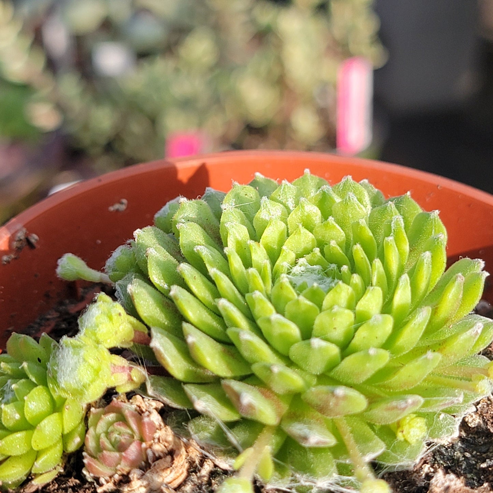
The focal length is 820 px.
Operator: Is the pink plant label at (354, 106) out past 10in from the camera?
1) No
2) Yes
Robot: 2)
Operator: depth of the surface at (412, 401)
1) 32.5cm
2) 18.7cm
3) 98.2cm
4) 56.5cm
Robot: 2)
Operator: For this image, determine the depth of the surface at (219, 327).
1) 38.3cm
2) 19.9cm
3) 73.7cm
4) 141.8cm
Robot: 2)
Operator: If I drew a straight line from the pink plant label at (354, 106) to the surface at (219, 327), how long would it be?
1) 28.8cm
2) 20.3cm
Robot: 2)
